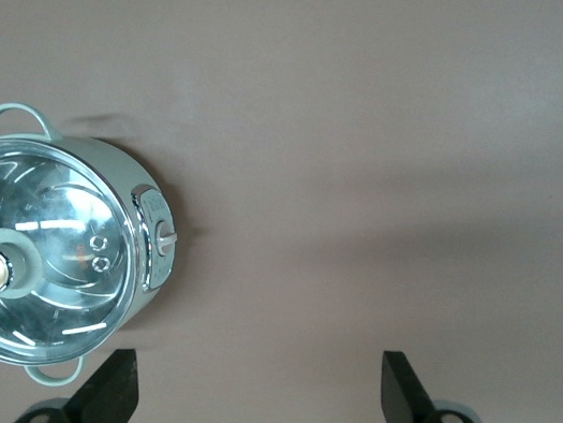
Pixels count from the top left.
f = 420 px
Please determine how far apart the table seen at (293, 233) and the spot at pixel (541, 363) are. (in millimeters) 392 millimeters
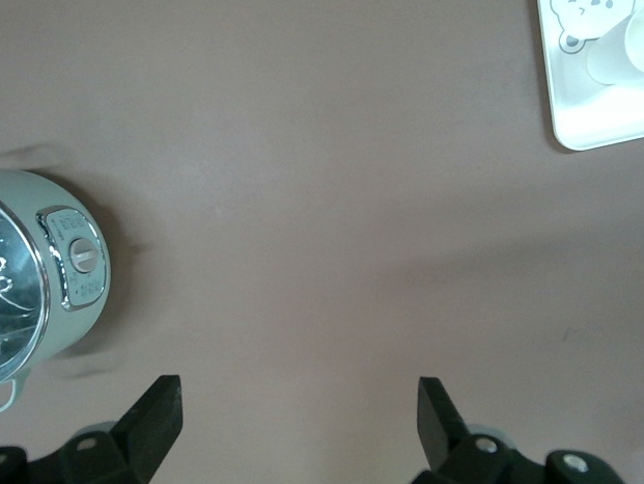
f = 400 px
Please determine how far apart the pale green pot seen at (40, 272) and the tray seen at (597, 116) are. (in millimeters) 664 millimeters
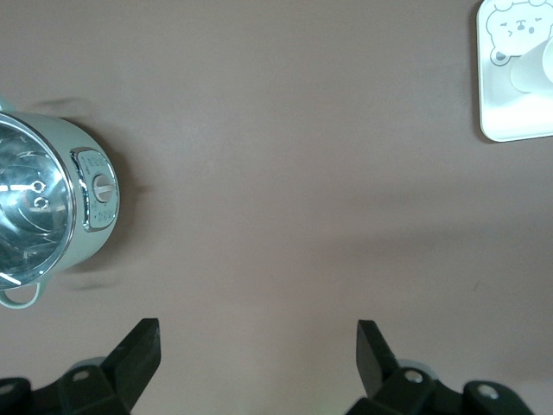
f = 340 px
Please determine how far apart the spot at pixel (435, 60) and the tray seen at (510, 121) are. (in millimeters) 154 millimeters
